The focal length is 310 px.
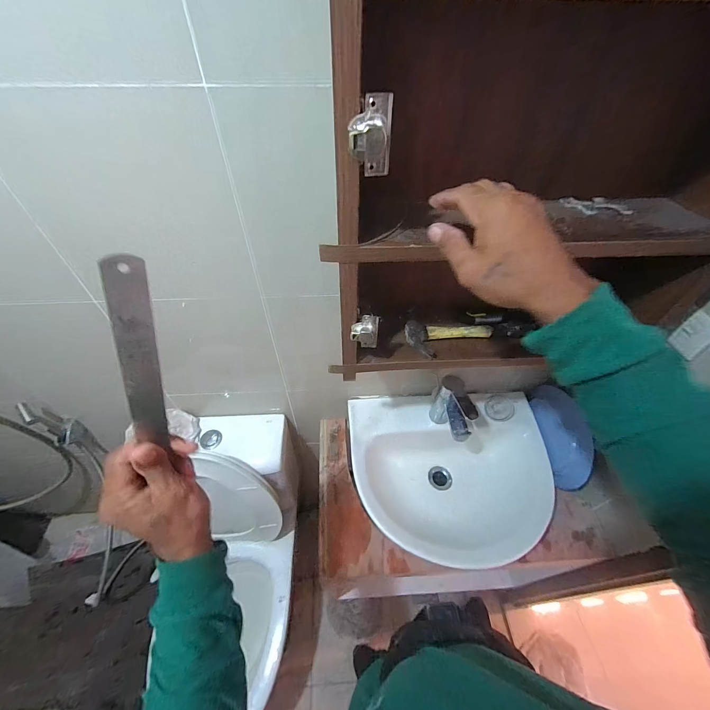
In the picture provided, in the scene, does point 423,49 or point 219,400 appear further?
point 219,400

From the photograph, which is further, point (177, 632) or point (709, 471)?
point (177, 632)

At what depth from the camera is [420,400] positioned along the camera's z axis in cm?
84.4

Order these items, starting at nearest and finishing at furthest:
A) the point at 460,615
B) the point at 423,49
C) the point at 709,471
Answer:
the point at 709,471
the point at 423,49
the point at 460,615

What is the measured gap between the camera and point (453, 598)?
44.06 inches

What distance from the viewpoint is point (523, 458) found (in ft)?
2.452

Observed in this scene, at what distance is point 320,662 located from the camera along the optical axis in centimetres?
100.9

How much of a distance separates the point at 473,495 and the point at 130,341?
788 millimetres

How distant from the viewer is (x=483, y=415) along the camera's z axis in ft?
2.581

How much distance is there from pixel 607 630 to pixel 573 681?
0.189 meters

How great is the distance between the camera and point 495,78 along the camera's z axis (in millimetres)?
354

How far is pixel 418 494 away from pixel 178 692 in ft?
1.995

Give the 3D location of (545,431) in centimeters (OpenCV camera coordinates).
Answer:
(45.3, 18.1, 73.6)

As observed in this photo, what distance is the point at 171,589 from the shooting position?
30.3 centimetres

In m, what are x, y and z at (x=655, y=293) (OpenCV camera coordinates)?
(0.445, -0.091, 0.459)

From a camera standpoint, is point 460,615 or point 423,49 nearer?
point 423,49

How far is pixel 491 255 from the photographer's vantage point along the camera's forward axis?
0.840ft

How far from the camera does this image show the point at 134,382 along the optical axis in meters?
0.259

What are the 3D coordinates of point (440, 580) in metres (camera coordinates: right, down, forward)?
(0.315, 0.829, 1.142)

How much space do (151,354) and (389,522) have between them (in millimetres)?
594

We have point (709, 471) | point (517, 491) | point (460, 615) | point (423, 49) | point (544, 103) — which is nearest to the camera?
point (709, 471)

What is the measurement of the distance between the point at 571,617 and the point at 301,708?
88.8cm

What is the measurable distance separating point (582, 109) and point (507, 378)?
0.584 metres
